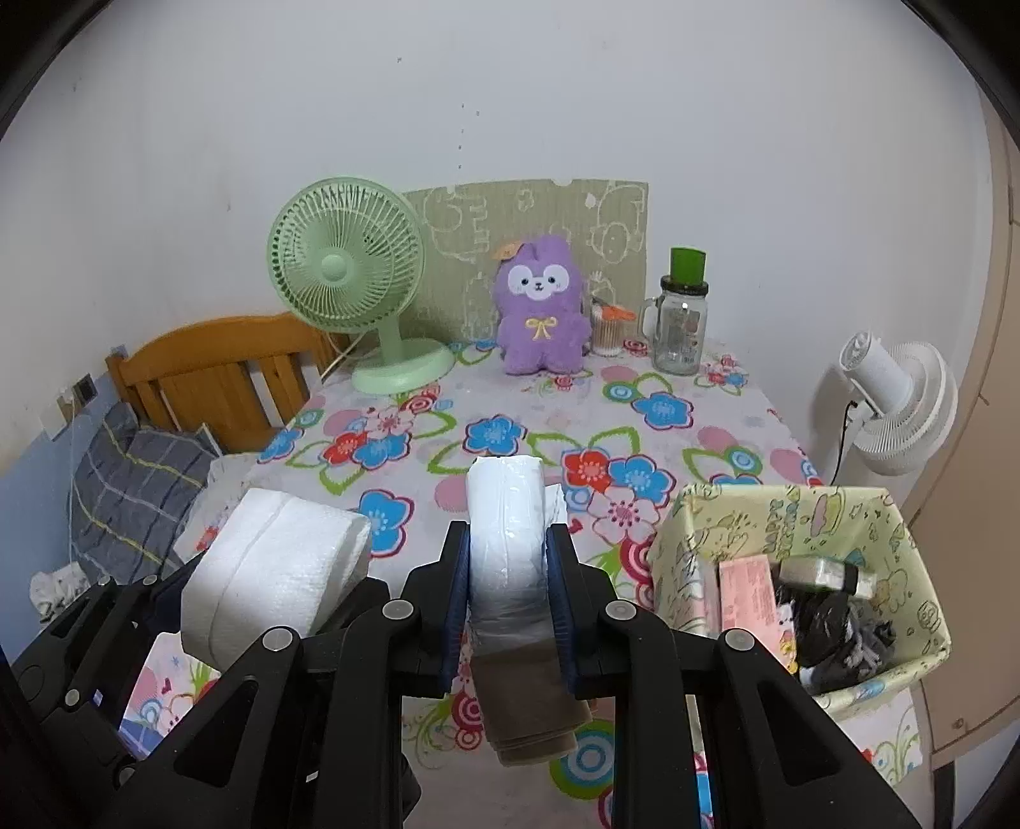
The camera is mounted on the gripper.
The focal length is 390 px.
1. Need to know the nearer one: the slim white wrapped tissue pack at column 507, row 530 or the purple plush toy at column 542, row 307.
The slim white wrapped tissue pack, I think.
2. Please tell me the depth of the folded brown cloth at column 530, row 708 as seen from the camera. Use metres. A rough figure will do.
It's 0.09 m away.
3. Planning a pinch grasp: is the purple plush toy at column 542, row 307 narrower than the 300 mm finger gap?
Yes
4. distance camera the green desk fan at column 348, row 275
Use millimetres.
That's 424 mm.
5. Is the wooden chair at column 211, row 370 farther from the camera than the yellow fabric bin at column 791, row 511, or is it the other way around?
The wooden chair is deeper.
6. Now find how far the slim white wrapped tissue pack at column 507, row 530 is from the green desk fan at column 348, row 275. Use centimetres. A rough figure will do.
Approximately 43 cm.
